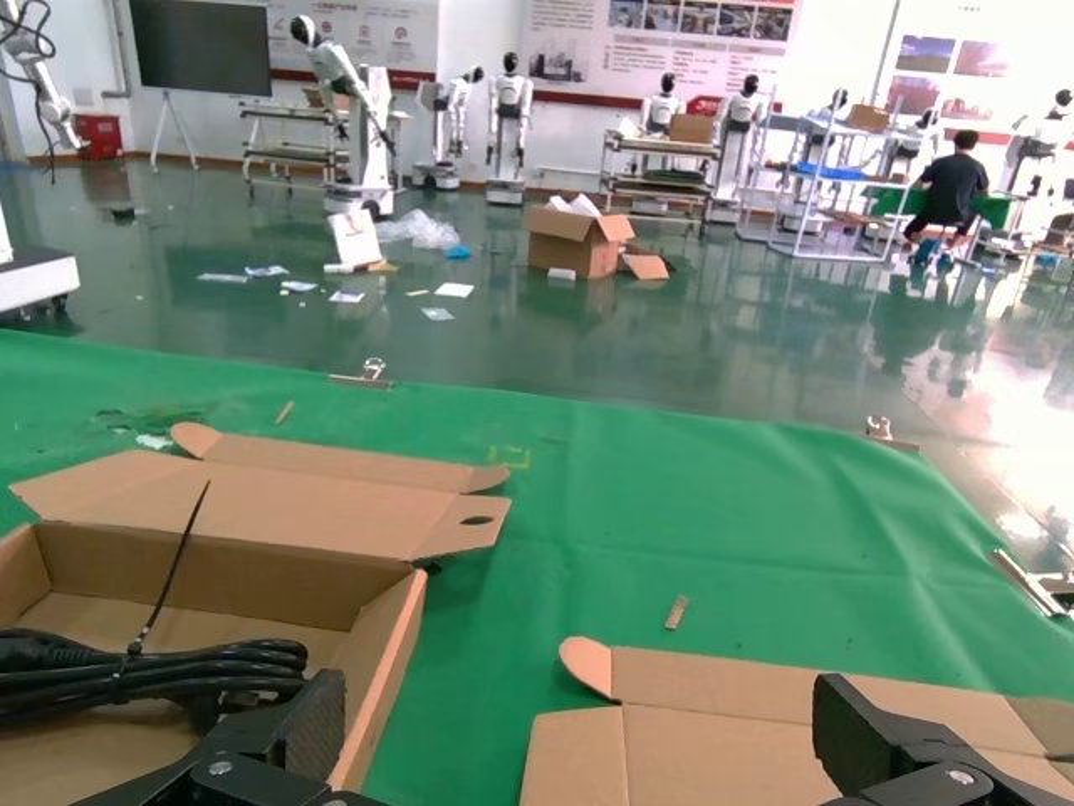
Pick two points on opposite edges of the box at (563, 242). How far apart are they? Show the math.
Physical size ≈ 55.0 cm
Opposite edges: (529, 239), (617, 248)
Size in pixels = √((617 - 529)² + (248 - 239)²) = 88 px
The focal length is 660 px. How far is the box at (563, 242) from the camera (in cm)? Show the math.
Depth = focal length × physical size / size in pixels = 660 × 55.0 / 88 = 412.5 cm
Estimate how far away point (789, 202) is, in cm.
510.3
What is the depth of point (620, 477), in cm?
60.5
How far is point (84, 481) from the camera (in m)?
0.46
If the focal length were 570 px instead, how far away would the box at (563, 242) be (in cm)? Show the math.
Depth = focal length × physical size / size in pixels = 570 × 55.0 / 88 = 356.2 cm
